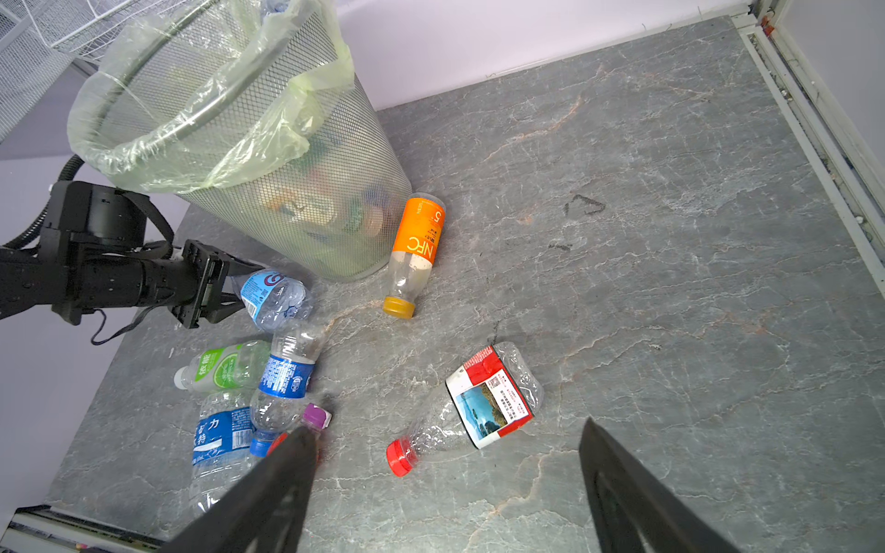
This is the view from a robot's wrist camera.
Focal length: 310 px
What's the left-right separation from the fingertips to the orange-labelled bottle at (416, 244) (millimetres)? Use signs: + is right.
-36
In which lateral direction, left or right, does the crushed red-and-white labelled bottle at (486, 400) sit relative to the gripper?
right
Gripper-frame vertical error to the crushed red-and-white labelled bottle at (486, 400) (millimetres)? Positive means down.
164
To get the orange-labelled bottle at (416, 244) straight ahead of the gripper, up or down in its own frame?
down
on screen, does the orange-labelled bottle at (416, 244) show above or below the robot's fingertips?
above
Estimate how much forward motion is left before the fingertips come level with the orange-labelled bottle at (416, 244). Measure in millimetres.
312
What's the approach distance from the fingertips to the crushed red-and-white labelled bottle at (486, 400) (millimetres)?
159
